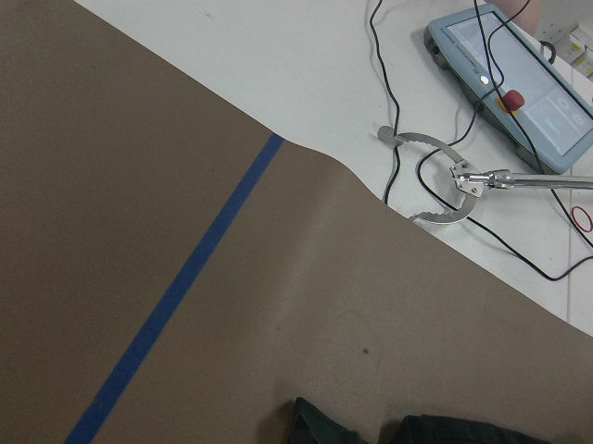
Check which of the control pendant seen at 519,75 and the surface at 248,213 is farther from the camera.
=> control pendant seen at 519,75
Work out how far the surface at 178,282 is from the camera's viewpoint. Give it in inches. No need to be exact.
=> 10
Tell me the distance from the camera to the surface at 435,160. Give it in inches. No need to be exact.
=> 22
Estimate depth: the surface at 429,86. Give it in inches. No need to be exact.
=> 25
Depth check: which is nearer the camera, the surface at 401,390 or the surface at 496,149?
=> surface at 401,390
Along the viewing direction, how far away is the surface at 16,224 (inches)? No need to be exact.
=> 9
